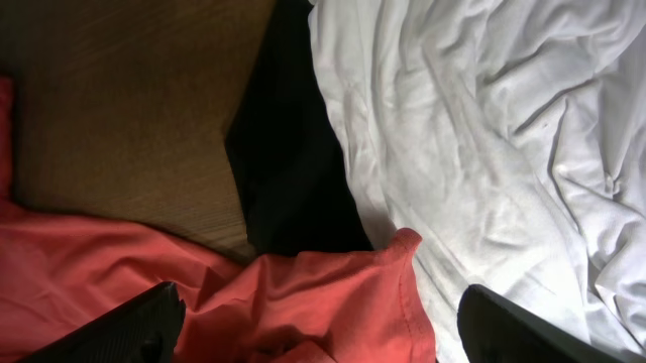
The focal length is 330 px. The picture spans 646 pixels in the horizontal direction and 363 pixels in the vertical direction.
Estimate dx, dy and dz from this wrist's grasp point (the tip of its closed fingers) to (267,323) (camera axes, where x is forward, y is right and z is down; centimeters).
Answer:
(13.0, -3.6, 6.3)

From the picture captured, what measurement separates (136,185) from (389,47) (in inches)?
8.17

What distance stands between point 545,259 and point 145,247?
272 mm

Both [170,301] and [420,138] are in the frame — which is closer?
[170,301]

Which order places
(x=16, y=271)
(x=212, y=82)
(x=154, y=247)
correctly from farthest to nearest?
(x=16, y=271)
(x=154, y=247)
(x=212, y=82)

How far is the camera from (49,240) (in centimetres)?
26.6

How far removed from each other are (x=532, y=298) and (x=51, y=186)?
358 millimetres

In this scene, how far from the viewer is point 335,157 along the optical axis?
0.208 meters

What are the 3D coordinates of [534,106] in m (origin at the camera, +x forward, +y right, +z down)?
(0.166, 0.109, -0.038)

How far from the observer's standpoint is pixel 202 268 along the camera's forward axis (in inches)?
9.79

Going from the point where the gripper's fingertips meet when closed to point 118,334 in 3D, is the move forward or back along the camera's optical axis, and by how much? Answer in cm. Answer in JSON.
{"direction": "back", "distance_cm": 2.8}

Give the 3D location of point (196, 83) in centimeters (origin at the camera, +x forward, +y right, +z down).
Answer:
(23.2, -8.8, -6.9)

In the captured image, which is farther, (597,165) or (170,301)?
(597,165)

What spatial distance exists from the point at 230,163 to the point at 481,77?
16.7 centimetres

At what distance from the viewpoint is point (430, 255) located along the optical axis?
7.56 inches

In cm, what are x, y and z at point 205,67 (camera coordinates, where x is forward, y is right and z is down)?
(22.9, -8.1, -8.0)

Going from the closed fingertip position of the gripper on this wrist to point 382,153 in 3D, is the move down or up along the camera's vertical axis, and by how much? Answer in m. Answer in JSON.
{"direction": "up", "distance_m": 0.050}

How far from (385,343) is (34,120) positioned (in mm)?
309

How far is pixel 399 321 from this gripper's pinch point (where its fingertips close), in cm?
10.6

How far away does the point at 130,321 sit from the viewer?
0.070m

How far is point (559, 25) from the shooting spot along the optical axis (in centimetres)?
16.3

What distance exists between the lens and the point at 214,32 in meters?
0.225

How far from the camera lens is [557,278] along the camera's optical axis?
0.610ft

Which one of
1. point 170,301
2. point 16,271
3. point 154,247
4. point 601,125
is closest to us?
point 170,301

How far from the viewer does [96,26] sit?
24.0cm

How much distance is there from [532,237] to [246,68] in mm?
204

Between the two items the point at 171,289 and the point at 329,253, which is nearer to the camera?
the point at 171,289
